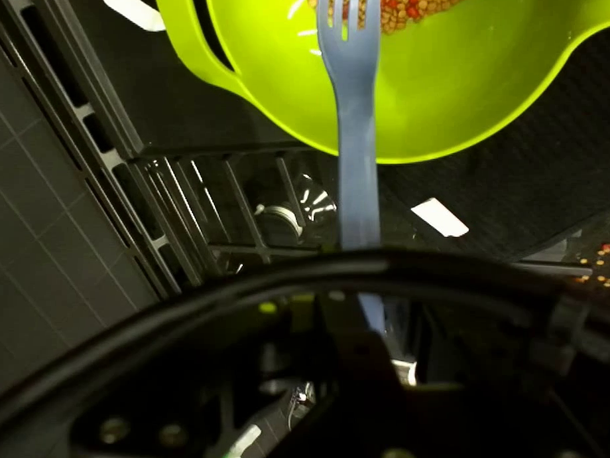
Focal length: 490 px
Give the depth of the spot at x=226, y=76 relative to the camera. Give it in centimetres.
28.9
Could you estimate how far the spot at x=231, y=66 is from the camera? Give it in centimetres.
29.3
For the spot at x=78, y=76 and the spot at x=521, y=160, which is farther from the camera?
spot at x=78, y=76
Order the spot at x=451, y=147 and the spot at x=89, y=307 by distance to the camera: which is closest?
spot at x=451, y=147
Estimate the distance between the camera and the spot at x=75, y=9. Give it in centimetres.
41.3
